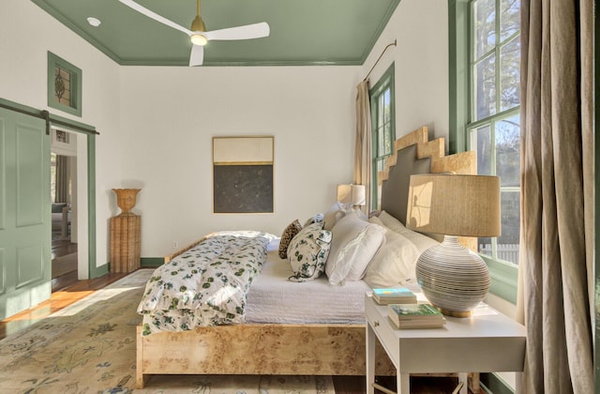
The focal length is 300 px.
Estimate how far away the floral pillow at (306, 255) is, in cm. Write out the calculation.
Endpoints: (314, 222), (301, 281)
True span ≈ 39.3 cm
Apparent span = √((314 − 301)² + (281 − 222)²) = 60 px
Depth = focal length × true span ÷ apparent span = 300 × 39.3 ÷ 60 = 196.5 cm
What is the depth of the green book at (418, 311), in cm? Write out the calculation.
Endpoints: (388, 313), (440, 312)
True span ≈ 21.2 cm
Apparent span = √((440 − 388)² + (313 − 312)²) = 52 px
Depth = focal length × true span ÷ apparent span = 300 × 21.2 ÷ 52 = 122.3 cm
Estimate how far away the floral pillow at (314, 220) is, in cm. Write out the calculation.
Endpoints: (303, 225), (323, 220)
True span ≈ 20.6 cm
Apparent span = √((323 − 303)² + (225 − 220)²) = 21 px
Depth = focal length × true span ÷ apparent span = 300 × 20.6 ÷ 21 = 294.3 cm
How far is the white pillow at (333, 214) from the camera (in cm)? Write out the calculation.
Endpoints: (344, 204), (323, 227)
True span ≈ 28.0 cm
Apparent span = √((344 − 323)² + (227 − 204)²) = 31 px
Depth = focal length × true span ÷ apparent span = 300 × 28.0 ÷ 31 = 271.0 cm
